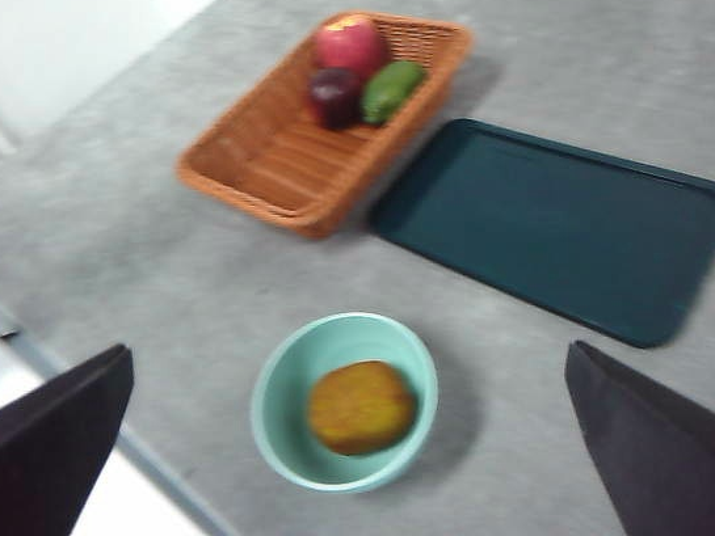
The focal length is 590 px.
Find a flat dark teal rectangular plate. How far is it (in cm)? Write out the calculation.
Location: (555, 226)
Endpoints: (416, 157), (704, 276)
Size in the image = sqrt((704 - 416)^2 + (276 - 157)^2) = 312 px
Physical size ≈ 26.3 cm
Depth = focal length * physical size / size in the image = 590 * 26.3 / 312 = 49.7 cm
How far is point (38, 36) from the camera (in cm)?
136.7
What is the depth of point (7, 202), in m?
0.719
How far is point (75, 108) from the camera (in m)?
0.827
